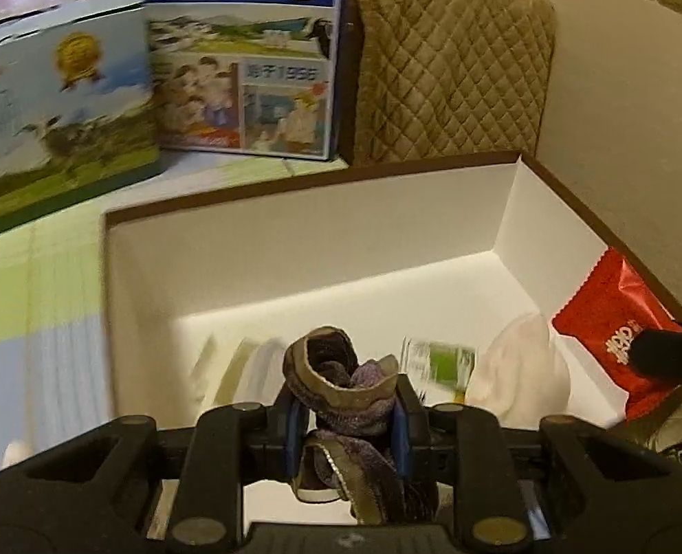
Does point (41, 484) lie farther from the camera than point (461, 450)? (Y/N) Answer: N
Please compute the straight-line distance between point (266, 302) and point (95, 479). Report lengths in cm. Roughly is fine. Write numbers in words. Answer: thirty-six centimetres
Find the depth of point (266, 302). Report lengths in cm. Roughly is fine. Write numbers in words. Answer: forty-three centimetres
